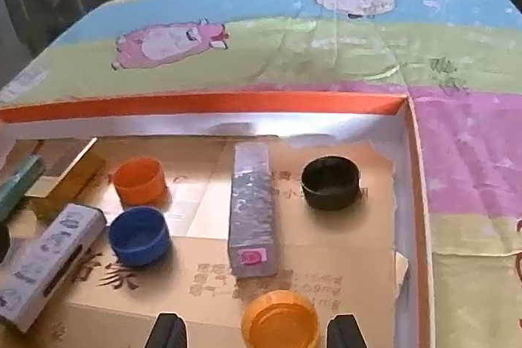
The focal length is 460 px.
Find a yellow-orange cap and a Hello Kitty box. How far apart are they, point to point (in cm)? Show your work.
Yellow-orange cap: at (279, 326), depth ~ 17.4 cm
Hello Kitty box: at (47, 253), depth ~ 20.9 cm
Offset in the image plane ~ 11.6 cm
Depth offset = 20.9 - 17.4 = 3.5 cm
Total distance = sqrt(offset in the image plane**2 + depth offset**2) = sqrt(11.6**2 + 3.5**2) = 12.1 cm
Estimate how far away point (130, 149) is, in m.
0.288
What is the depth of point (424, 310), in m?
0.156
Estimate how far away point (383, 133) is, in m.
0.253
